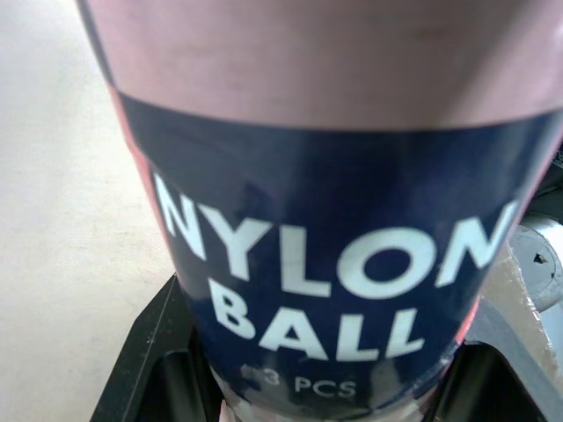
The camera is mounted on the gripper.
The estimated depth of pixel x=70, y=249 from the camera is five inches.
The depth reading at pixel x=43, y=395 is four inches.
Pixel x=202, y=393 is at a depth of three inches.
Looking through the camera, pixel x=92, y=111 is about six inches away.
